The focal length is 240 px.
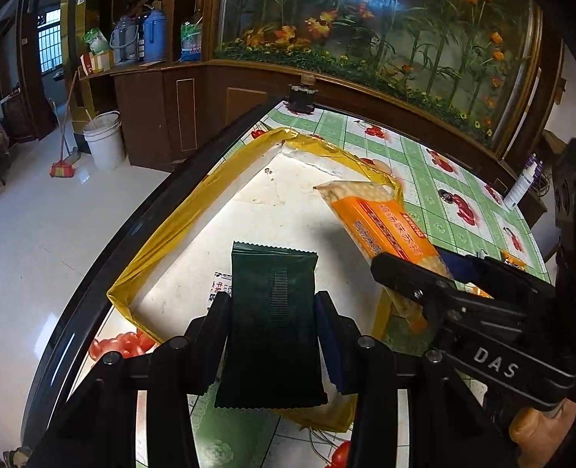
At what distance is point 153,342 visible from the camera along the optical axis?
14.6 centimetres

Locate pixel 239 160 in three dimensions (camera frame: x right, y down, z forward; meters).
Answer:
(-0.051, -0.079, 0.238)

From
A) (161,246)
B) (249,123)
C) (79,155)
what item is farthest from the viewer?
(79,155)

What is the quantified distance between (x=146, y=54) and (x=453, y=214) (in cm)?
161.6

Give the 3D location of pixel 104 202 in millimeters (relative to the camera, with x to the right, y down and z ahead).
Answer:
(-1143, -206, 1142)

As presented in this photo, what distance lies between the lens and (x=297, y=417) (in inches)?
4.31

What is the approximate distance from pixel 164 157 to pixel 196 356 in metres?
1.539

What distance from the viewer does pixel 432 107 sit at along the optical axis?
3.147 feet

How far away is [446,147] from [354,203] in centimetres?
131.7

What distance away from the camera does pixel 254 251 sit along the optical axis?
0.132 meters

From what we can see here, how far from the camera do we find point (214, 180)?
0.210m

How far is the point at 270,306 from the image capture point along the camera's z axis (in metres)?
0.113

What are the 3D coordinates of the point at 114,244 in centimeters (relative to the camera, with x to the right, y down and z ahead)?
(-17.5, 1.0, 19.3)

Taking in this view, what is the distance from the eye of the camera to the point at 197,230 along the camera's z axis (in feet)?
0.692

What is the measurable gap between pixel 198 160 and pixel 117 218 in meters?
1.154

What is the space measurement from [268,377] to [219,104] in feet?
4.554

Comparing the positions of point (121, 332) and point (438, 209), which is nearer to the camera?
point (121, 332)

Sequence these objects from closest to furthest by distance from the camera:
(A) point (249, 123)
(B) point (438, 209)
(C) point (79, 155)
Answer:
(B) point (438, 209) → (A) point (249, 123) → (C) point (79, 155)

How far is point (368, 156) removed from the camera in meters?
0.401

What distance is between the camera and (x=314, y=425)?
0.351 ft

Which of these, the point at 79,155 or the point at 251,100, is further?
the point at 79,155

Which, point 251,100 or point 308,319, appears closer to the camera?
point 308,319

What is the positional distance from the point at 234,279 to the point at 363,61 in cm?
127.8
